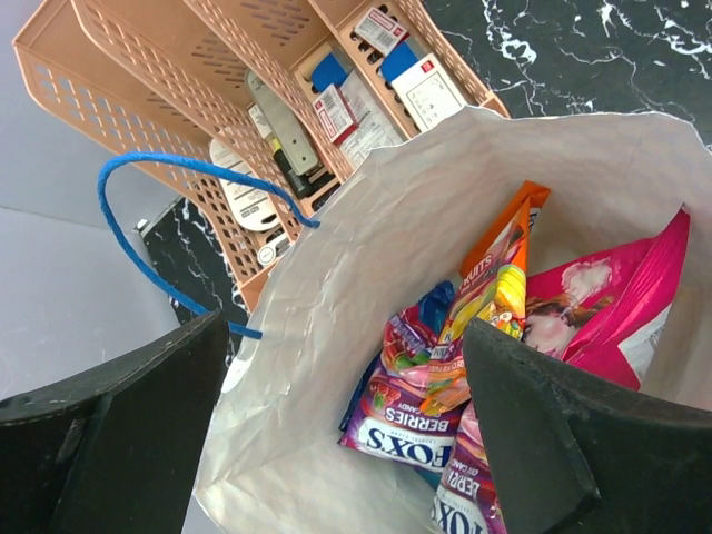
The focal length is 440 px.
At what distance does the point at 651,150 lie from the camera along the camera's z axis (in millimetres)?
188

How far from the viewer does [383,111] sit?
51.1 centimetres

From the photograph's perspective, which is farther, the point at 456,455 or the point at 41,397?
the point at 456,455

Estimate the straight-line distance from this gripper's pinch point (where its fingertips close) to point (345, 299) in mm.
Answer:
162

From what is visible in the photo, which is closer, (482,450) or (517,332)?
(517,332)

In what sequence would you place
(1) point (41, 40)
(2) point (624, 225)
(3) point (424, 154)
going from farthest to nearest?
(1) point (41, 40) → (2) point (624, 225) → (3) point (424, 154)

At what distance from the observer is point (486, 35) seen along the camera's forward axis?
49.3cm

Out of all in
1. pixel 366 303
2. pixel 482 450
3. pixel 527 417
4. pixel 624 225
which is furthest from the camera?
pixel 366 303

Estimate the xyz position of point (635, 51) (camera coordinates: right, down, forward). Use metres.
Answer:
(0.284, -0.216, 0.425)

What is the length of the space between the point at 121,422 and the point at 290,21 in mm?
551

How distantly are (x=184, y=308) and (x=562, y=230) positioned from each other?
1.692 ft

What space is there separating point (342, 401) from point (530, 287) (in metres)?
0.20

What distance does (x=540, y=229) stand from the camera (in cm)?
37.3

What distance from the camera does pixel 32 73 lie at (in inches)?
15.56

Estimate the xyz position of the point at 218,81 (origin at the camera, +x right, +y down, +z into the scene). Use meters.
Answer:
(-0.163, -0.237, 0.547)

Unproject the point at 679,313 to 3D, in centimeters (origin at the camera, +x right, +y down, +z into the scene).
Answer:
(23.1, 3.0, 30.0)

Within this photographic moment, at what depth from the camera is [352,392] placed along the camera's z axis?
40.3 cm

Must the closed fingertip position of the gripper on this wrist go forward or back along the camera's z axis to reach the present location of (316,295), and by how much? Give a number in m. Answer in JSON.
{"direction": "forward", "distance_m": 0.135}

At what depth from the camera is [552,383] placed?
0.282 feet

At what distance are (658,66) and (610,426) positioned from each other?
489 mm

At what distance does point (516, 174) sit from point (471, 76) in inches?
5.74

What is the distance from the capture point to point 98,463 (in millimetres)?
74

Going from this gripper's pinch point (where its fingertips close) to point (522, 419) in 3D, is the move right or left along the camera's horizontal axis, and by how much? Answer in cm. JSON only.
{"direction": "right", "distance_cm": 4.1}

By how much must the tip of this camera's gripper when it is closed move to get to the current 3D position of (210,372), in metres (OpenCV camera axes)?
(-0.040, 0.012, -0.016)

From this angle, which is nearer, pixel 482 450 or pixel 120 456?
pixel 120 456

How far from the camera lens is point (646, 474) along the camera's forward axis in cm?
5.7

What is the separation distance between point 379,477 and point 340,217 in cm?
26.2
